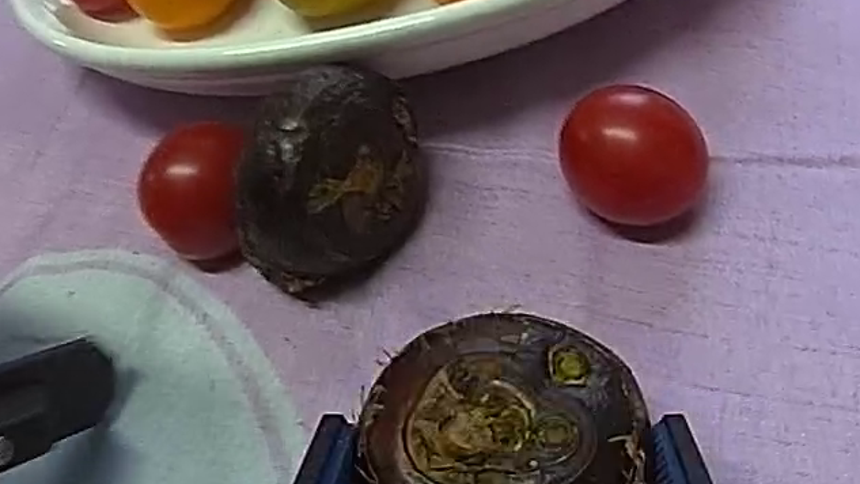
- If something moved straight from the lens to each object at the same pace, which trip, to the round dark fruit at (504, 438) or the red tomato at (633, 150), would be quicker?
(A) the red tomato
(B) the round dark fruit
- B
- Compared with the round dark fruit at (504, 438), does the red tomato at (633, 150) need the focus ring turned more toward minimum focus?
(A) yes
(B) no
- B
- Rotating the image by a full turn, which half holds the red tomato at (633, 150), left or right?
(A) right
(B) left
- A
